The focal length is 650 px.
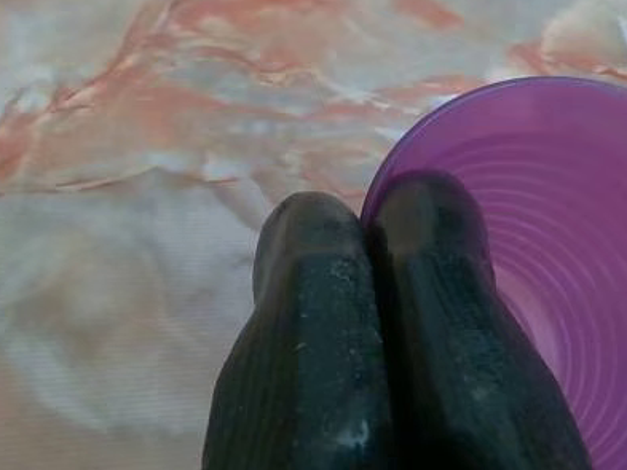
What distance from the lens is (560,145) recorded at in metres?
0.129

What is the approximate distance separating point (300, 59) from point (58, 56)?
84 millimetres

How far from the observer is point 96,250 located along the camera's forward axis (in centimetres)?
18.5

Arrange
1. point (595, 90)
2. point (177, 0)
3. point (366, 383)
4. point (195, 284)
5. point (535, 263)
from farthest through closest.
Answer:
point (177, 0) → point (195, 284) → point (535, 263) → point (595, 90) → point (366, 383)

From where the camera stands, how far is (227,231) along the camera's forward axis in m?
0.195

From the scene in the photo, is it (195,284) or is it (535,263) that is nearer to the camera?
(535,263)

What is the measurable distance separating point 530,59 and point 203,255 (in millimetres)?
153

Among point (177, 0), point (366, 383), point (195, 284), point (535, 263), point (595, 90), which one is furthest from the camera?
point (177, 0)

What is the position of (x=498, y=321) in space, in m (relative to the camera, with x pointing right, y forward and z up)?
(0.019, 0.067, -0.009)

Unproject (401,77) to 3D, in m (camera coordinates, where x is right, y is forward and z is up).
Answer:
(0.032, 0.235, 0.058)

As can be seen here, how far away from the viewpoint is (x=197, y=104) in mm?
215

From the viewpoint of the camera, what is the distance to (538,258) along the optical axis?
0.146 m

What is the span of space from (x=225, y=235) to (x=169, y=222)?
0.67 inches

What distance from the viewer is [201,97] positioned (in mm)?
216

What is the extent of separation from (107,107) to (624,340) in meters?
0.164

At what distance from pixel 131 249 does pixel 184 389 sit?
0.143ft

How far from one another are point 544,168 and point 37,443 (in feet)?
0.443

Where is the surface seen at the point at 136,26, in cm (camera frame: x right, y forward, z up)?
(-6.4, 22.7, 7.5)

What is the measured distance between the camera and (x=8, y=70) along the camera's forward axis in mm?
210

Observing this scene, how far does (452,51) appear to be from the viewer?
24.5 centimetres

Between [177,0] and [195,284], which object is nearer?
[195,284]

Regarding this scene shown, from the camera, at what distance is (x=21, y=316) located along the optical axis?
17.4 cm

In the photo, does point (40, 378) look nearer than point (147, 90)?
Yes
